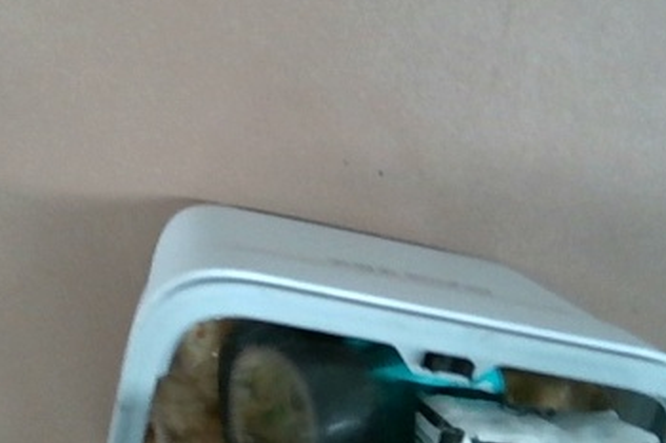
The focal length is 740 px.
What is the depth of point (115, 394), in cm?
29.3
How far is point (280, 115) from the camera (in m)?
0.27
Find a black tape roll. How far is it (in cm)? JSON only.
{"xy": [318, 430], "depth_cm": 16.9}
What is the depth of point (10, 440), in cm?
29.5
